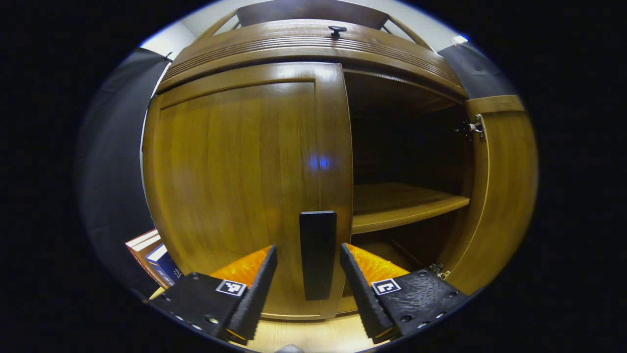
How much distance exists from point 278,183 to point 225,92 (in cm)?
12.3

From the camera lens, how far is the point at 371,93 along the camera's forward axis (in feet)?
0.673

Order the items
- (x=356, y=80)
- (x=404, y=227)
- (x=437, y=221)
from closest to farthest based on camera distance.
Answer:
1. (x=356, y=80)
2. (x=437, y=221)
3. (x=404, y=227)

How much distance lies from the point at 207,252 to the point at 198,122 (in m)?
0.173

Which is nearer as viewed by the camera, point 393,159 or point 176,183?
point 176,183

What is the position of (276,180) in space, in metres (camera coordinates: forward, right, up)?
(0.139, -0.032, -0.001)

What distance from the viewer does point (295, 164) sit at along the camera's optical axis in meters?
0.139

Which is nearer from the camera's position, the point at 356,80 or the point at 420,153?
the point at 356,80

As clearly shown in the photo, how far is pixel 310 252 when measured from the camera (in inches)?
5.50

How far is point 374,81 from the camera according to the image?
0.157 metres

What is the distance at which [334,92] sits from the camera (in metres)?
0.131

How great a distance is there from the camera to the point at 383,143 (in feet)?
1.533

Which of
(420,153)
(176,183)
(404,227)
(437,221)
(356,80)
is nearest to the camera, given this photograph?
(176,183)

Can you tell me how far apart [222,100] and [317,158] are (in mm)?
120

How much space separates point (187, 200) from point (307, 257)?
0.147 m

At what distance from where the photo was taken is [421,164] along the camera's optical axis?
0.323 metres

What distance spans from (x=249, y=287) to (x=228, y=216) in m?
0.094

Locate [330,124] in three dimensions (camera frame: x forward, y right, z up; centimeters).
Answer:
(13.6, 1.8, 5.7)

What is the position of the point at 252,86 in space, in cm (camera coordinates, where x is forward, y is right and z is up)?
(12.3, -5.9, 10.5)

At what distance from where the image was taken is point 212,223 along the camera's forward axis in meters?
0.140

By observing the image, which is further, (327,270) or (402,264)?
(402,264)

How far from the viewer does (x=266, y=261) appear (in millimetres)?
103

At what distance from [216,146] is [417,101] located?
318 millimetres
